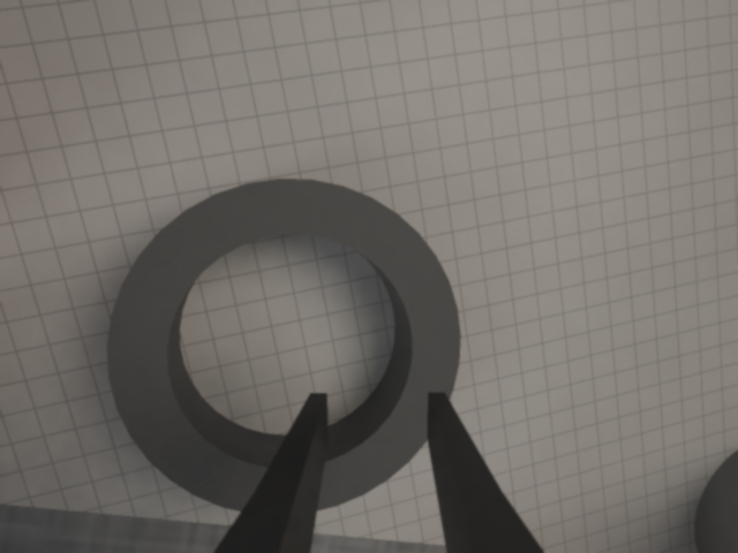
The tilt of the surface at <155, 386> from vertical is 90 deg.
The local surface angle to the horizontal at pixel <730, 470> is 87 deg.
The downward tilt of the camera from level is 75 deg.
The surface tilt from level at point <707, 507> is 87 deg.
